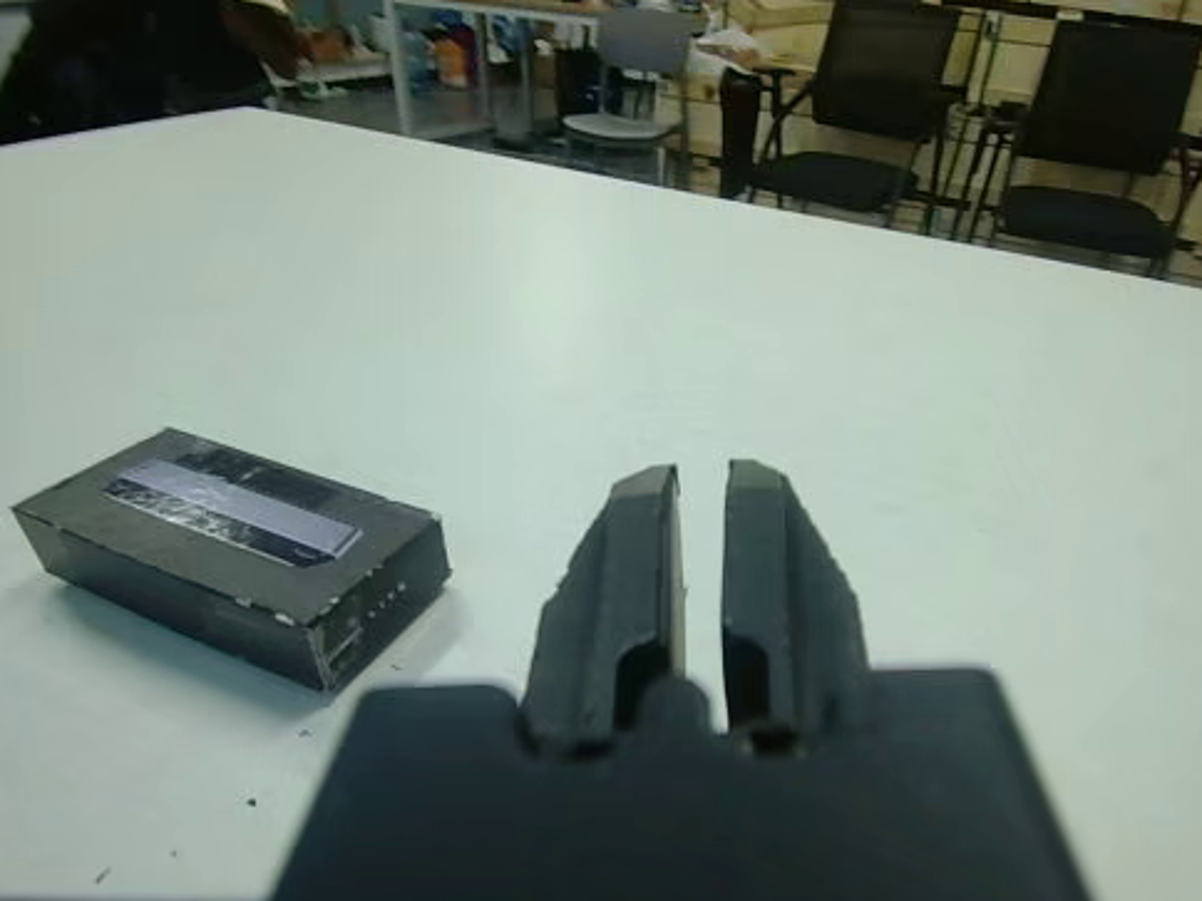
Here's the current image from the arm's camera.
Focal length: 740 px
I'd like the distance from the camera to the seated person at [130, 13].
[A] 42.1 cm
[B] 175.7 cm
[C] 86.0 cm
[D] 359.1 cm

[B] 175.7 cm

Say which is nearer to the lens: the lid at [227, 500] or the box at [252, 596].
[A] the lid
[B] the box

[B] the box

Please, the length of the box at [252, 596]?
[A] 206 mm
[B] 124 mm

[B] 124 mm

